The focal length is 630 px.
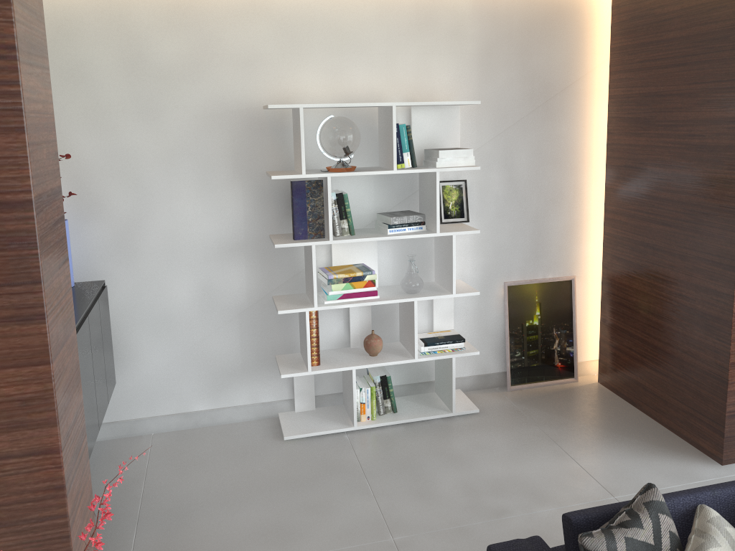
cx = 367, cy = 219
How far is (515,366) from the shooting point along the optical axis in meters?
4.05

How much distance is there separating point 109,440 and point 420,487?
177 centimetres

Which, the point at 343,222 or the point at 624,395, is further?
the point at 624,395

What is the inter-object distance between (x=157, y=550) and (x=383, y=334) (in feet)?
5.59

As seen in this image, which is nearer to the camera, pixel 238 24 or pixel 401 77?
pixel 238 24

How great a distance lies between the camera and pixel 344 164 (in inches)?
134

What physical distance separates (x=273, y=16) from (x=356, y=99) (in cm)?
63

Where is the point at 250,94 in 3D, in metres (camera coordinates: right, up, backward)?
(-0.64, 0.68, -3.45)

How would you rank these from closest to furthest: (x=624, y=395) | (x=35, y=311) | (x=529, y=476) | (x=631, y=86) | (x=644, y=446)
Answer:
(x=35, y=311)
(x=529, y=476)
(x=644, y=446)
(x=631, y=86)
(x=624, y=395)

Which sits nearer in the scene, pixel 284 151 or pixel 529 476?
pixel 529 476

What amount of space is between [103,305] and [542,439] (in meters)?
2.43

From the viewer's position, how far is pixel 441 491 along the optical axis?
2977 millimetres

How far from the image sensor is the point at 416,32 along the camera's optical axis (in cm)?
362

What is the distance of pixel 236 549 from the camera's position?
261cm

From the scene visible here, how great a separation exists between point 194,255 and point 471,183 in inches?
66.0

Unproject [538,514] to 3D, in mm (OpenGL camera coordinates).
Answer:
(753, -1302, -2790)

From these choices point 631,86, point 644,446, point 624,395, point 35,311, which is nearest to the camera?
point 35,311

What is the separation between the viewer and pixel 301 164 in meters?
3.29

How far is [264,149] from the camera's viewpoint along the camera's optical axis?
352cm

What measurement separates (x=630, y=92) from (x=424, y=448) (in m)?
2.31

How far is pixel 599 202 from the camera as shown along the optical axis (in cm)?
408

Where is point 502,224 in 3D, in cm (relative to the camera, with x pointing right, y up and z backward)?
(84, -3, -394)

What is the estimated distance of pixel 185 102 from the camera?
338cm
